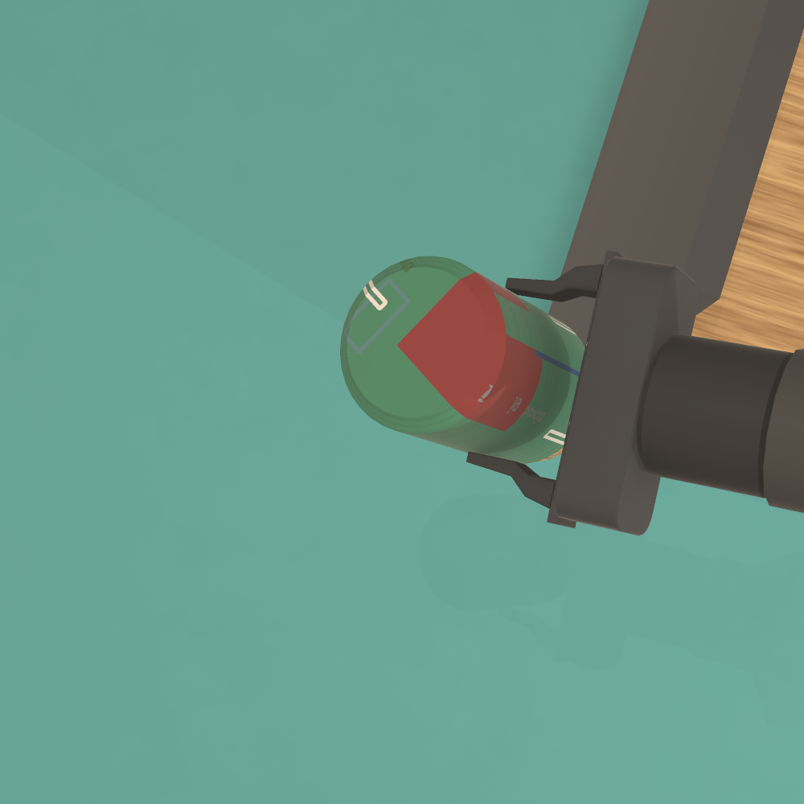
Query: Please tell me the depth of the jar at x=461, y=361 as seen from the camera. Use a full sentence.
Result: From where the picture was taken, the jar at x=461, y=361 is about 667 millimetres away.
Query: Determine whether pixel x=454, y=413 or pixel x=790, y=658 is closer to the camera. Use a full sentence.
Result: Pixel x=454, y=413 and pixel x=790, y=658 differ in depth, and the closer of them is pixel x=454, y=413.
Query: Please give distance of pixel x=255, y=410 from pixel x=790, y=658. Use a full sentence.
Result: The direct distance between pixel x=255, y=410 and pixel x=790, y=658 works out to 594 millimetres.
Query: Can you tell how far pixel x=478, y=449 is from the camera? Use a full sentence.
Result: In camera coordinates, pixel x=478, y=449 has a depth of 729 millimetres.
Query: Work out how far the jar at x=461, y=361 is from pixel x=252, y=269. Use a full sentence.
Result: A straight line from the jar at x=461, y=361 to pixel x=252, y=269 would be 1047 millimetres long.
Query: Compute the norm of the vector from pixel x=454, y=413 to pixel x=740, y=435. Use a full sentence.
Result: As the crow flies, pixel x=454, y=413 to pixel x=740, y=435 is 114 millimetres.
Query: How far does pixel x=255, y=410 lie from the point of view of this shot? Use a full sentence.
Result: Along the camera's viewing axis, pixel x=255, y=410 is 1680 millimetres out.
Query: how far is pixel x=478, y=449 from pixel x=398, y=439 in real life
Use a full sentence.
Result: Pixel x=398, y=439 and pixel x=478, y=449 are 952 millimetres apart.
